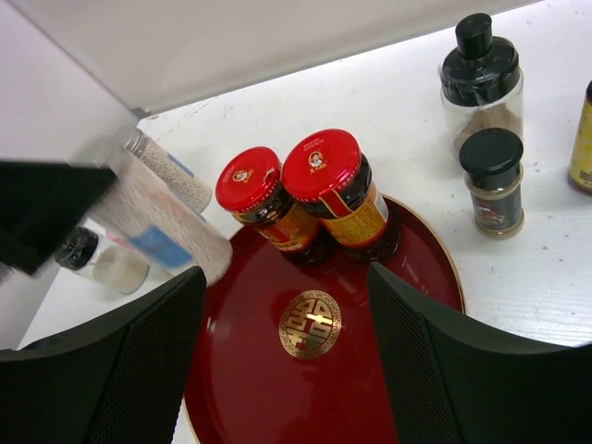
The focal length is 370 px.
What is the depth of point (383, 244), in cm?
33.9
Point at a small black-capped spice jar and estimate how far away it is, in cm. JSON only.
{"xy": [490, 156], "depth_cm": 24.9}
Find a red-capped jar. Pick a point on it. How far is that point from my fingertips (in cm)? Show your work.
Where the fingertips would meet: at (285, 272), depth: about 14.9 cm
Red-capped jar: at (252, 191), depth: about 30.0 cm
Forward = object depth - fingertip depth = 30.0 - 14.9 = 15.1 cm
Right of the fingertips: about -3.2 cm
Down from the fingertips: about -4.7 cm
Straight-line distance = sqrt(forward^2 + right^2 + down^2) = sqrt(15.1^2 + (-3.2)^2 + (-4.7)^2) = 16.1 cm
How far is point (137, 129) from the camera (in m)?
0.459
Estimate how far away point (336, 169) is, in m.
0.267
